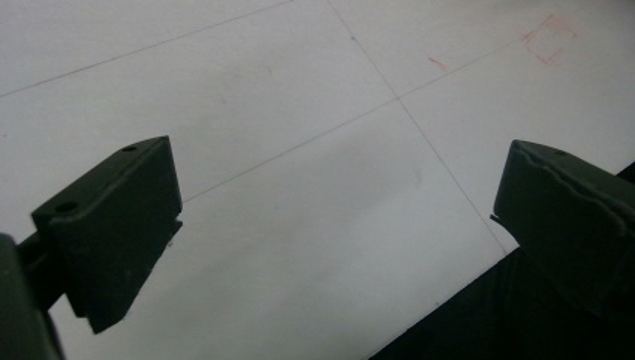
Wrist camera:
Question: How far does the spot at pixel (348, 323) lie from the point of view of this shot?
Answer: Depth: 15.1 centimeters.

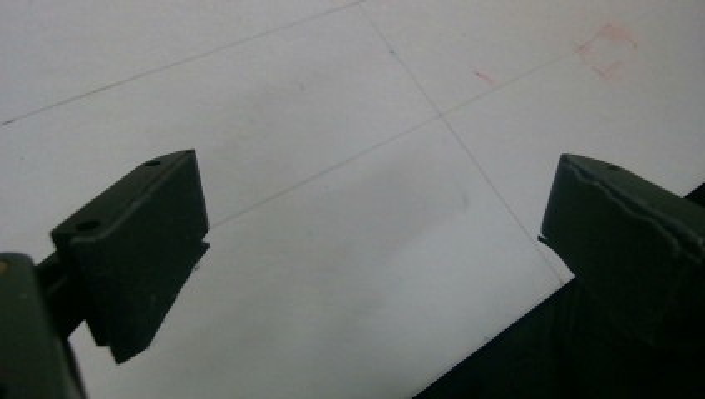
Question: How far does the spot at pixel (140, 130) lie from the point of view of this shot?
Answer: Depth: 17.4 centimeters.

